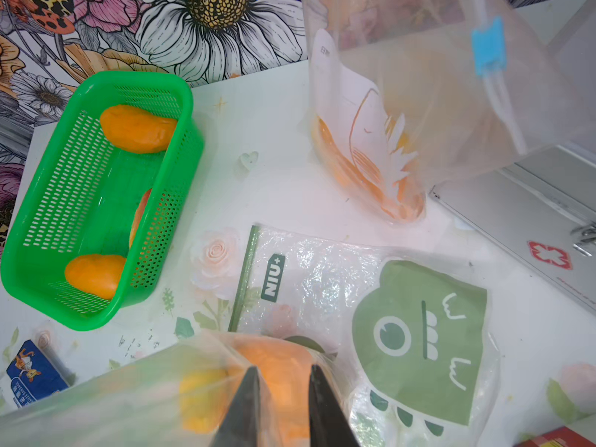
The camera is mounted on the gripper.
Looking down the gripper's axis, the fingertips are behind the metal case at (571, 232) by 13 cm.
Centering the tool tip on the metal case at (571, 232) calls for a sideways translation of 25 cm right.
